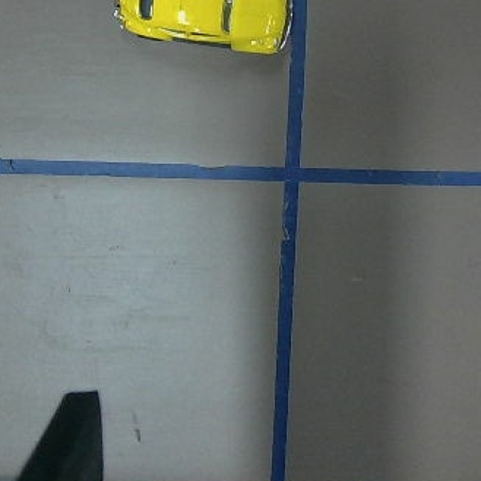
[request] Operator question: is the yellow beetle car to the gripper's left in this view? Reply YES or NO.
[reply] YES
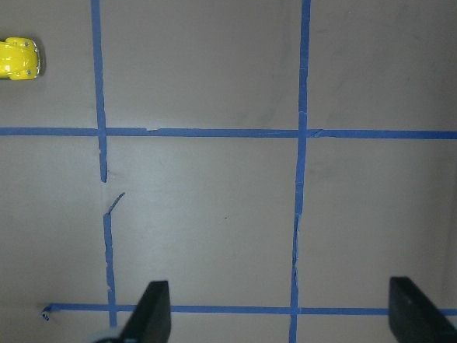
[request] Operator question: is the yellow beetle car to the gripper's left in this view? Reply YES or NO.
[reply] YES
